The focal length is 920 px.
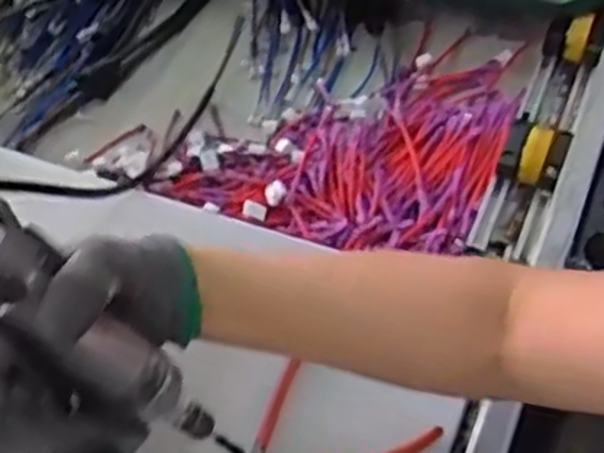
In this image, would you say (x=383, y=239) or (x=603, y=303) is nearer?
(x=603, y=303)

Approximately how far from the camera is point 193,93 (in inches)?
34.18

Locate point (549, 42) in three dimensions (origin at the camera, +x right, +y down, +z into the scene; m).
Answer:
(0.214, -0.159, 0.805)

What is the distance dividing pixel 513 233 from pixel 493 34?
0.244 meters

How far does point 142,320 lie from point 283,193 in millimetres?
289

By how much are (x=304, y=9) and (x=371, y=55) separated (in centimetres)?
8.5

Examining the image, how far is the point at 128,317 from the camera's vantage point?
484mm

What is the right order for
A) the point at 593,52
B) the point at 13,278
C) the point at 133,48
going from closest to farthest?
the point at 13,278, the point at 593,52, the point at 133,48

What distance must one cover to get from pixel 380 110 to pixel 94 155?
0.870ft

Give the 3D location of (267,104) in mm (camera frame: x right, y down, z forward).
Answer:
(-33, -114, 865)

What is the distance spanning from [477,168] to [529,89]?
110 mm

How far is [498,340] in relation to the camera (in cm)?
48.3

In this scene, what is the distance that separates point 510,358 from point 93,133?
50.4 centimetres

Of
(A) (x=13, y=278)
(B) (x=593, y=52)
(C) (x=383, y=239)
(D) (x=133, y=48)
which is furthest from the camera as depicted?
(D) (x=133, y=48)

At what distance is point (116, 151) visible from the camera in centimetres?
82.7

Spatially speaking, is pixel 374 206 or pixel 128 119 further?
pixel 128 119

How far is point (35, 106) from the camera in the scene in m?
0.866

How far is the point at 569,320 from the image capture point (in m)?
0.444

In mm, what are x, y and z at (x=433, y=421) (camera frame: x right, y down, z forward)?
(86, 127, 606)

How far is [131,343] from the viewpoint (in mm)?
486

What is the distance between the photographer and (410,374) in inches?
20.14

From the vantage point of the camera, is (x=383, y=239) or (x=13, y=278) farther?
(x=383, y=239)

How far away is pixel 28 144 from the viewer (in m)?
0.847
